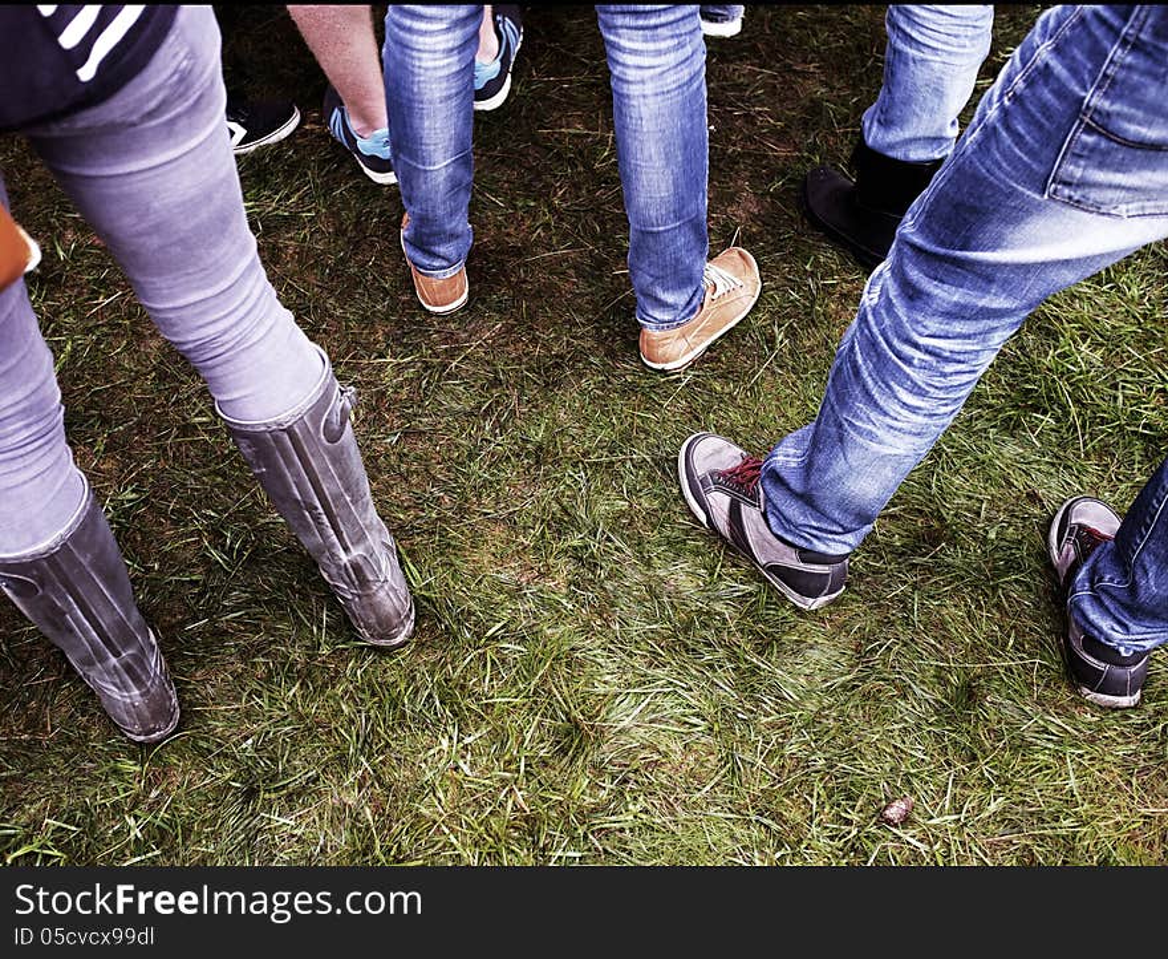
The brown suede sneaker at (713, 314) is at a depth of 2.36 meters.
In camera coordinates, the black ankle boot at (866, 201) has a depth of 2.47 meters.
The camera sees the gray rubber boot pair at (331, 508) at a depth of 1.83 meters.
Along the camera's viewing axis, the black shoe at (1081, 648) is 2.05 meters out.
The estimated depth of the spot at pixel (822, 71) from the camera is 2.81 meters.
